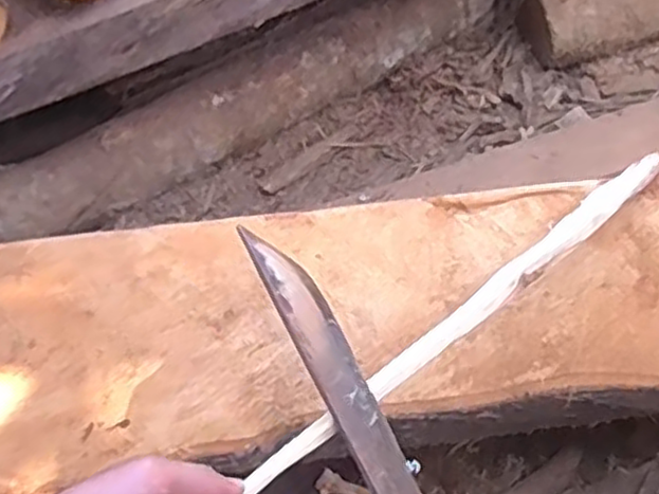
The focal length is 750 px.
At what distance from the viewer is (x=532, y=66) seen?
1572 millimetres

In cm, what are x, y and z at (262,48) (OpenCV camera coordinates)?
(-12.4, -38.2, 153.1)

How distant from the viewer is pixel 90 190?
1.438m

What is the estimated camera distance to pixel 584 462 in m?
0.992

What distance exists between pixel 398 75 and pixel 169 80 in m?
0.452

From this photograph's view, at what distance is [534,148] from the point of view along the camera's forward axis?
123.6 centimetres

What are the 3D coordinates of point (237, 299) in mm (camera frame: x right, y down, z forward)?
(-99, 59, 836)

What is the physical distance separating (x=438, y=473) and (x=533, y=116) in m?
0.790

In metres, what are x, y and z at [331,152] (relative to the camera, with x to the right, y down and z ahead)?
(0.008, -0.183, 1.512)

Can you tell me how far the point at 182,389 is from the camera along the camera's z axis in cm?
82.5

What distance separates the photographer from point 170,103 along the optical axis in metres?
1.466

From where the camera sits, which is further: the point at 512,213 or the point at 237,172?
the point at 237,172

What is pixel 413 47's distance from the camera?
1.586 meters

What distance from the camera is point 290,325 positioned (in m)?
0.458

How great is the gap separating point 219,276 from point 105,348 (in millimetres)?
143

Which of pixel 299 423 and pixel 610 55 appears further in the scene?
pixel 610 55

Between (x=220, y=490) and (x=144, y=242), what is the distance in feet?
1.683

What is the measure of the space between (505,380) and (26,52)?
0.837m

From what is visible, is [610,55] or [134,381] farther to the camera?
[610,55]

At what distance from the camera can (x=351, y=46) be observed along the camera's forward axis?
1.551 meters

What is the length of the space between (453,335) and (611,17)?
3.863 feet
